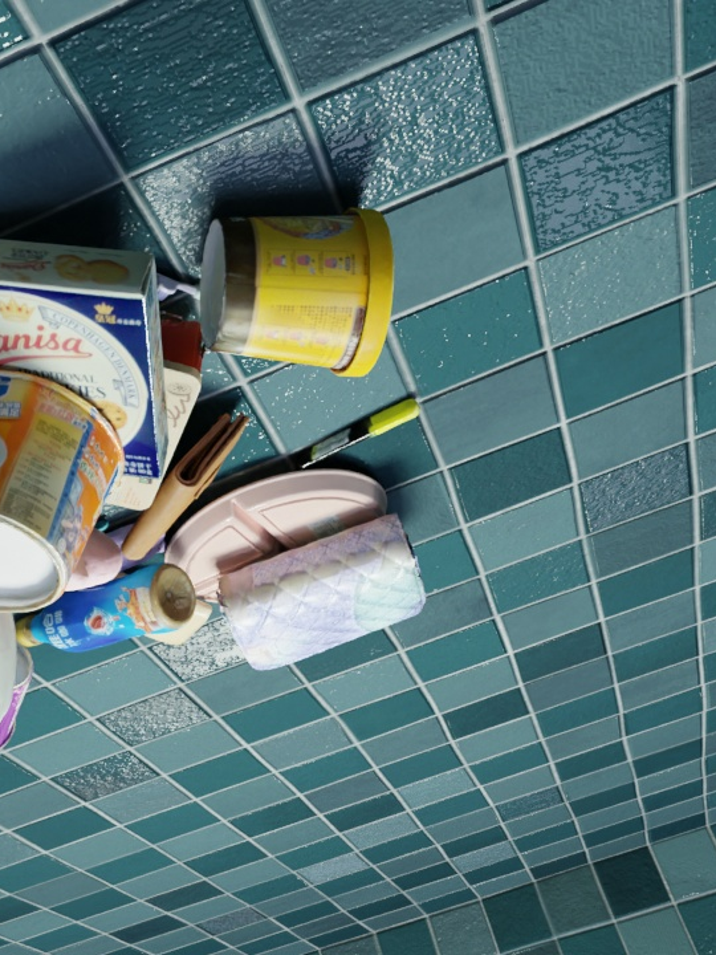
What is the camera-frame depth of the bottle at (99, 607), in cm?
118.4
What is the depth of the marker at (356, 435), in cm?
110.0
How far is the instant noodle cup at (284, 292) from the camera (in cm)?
85.7
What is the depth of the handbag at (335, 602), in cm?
119.8
